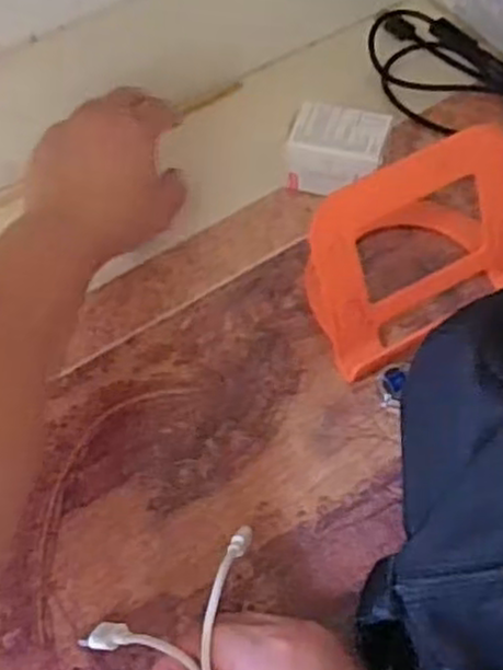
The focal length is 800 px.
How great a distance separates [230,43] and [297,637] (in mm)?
421

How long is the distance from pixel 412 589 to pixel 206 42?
40.7 centimetres

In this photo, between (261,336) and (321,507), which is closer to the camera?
(321,507)

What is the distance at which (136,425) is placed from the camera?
45.5cm

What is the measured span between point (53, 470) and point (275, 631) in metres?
0.173

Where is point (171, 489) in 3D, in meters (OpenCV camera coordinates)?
(-0.043, 0.085, 0.433)

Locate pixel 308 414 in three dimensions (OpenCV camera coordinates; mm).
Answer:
(33, 46, 453)

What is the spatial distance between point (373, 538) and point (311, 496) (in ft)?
0.128

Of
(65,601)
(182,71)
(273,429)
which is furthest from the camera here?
(182,71)

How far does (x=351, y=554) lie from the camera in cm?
40.7

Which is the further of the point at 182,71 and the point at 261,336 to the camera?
the point at 182,71

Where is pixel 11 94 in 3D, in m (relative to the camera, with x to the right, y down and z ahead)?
(-0.156, -0.156, 0.538)

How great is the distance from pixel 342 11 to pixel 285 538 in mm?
412

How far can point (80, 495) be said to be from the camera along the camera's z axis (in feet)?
1.426

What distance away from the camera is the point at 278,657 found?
12.58 inches

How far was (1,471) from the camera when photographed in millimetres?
326

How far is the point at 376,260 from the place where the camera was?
1.643ft

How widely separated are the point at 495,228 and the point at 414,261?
0.057m

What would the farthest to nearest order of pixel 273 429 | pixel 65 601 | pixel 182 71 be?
pixel 182 71
pixel 273 429
pixel 65 601

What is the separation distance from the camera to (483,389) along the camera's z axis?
35.4 cm

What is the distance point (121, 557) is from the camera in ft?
1.358

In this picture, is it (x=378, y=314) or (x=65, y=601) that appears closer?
(x=65, y=601)

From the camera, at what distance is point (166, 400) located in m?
0.463
